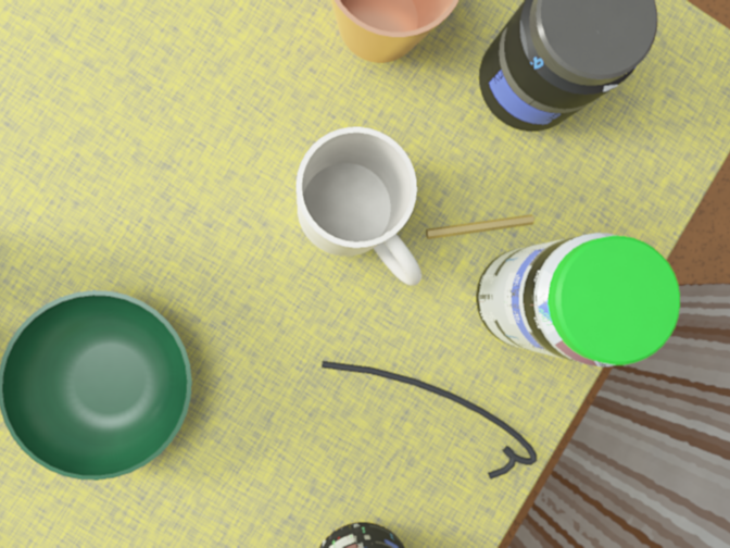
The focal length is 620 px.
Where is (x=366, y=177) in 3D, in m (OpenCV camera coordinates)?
(0.001, -0.073, 0.468)

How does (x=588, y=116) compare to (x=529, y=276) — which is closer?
(x=529, y=276)

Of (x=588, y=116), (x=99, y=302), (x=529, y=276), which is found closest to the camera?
(x=529, y=276)

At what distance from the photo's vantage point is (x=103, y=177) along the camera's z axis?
0.452m

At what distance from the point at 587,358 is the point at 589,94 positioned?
16.6 centimetres

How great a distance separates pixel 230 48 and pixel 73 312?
22.5 centimetres

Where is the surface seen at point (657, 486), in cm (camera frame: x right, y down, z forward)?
(40.9, 29.7, 87.8)

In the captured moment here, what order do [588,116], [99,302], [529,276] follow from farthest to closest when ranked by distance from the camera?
1. [588,116]
2. [99,302]
3. [529,276]

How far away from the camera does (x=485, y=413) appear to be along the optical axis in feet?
1.544

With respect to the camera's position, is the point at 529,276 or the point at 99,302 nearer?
the point at 529,276

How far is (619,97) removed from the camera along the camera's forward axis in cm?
49.5

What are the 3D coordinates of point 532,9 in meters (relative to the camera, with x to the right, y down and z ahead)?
(0.101, -0.160, 0.377)

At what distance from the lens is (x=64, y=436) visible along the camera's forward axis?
0.432 metres

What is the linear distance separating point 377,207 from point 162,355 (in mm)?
192

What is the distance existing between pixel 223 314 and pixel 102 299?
0.276 ft

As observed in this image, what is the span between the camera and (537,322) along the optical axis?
1.169 ft

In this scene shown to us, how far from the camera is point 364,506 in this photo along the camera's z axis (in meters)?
0.465

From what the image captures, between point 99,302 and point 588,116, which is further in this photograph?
point 588,116

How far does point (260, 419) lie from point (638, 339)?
0.266m

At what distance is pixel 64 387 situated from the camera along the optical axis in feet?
1.447

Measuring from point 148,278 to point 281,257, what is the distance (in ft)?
0.326

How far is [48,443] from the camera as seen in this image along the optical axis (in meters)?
0.424

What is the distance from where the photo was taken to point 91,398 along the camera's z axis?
17.43 inches
